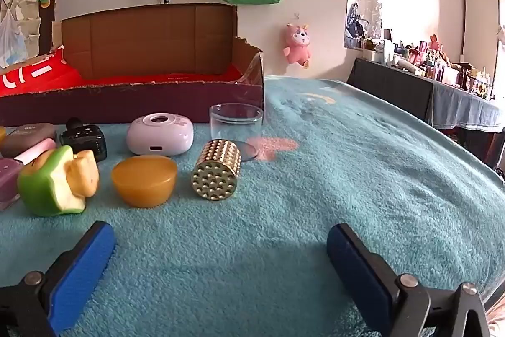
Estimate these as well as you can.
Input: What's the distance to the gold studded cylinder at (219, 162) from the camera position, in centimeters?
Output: It's roughly 13.2 centimeters from the lens.
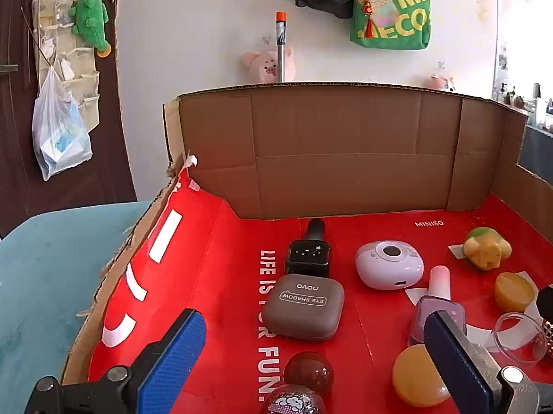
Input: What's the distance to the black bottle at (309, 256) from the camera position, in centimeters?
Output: It's roughly 21.8 centimeters from the lens.
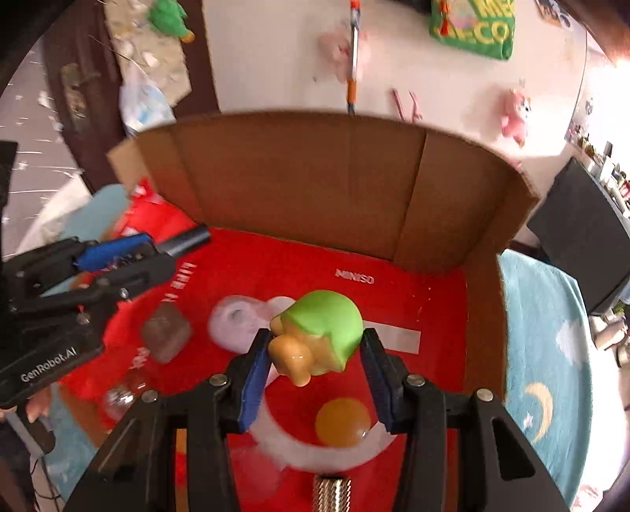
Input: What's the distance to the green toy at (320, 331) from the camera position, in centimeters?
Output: It's roughly 9.8 centimeters from the lens.
